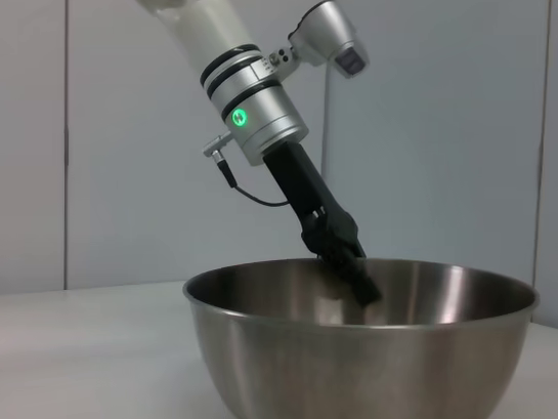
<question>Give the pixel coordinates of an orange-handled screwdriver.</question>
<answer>This image doesn't seem to have an orange-handled screwdriver in it.</answer>
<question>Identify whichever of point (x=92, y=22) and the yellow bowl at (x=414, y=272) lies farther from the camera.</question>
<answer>I don't see a yellow bowl.</answer>
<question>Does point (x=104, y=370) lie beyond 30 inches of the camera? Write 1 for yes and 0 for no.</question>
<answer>0</answer>
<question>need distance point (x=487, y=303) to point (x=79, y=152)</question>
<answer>22.6 inches</answer>
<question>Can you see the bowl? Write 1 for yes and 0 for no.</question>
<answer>1</answer>
